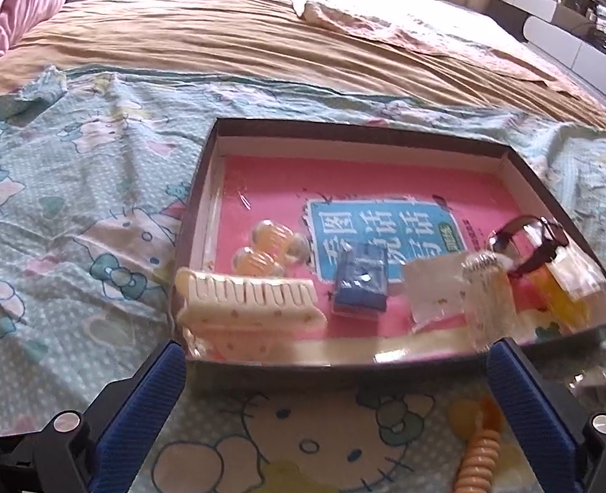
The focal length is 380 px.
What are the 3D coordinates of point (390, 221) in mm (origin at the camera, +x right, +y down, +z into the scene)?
(68, -20, 292)

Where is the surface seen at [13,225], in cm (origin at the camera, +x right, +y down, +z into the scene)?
(-24.3, -1.6, 24.9)

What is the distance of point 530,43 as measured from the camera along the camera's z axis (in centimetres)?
180.5

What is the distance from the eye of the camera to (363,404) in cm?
18.6

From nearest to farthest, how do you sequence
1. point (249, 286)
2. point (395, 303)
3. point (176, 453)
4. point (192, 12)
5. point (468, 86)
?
point (176, 453), point (249, 286), point (395, 303), point (468, 86), point (192, 12)

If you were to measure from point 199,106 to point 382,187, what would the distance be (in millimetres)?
231

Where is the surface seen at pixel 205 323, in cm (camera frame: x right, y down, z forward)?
(-4.6, 3.6, 17.3)

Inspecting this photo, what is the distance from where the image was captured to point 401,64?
24.00 inches

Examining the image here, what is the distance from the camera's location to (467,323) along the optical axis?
0.759 feet

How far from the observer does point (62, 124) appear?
36.5 centimetres

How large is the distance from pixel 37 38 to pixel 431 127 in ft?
2.859

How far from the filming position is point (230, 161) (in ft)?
1.084

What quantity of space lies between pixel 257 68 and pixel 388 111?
21.7 centimetres

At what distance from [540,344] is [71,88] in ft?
1.979

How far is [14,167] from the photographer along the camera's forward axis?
0.994 ft

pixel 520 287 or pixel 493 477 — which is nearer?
pixel 493 477

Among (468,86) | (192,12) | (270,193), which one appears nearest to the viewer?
(270,193)

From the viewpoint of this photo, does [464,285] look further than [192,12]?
No

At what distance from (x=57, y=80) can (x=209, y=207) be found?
37.5 centimetres

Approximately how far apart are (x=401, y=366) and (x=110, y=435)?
5.39 inches

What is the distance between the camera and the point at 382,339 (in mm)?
219

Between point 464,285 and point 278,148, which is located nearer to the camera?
point 464,285

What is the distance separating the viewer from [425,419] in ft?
0.603
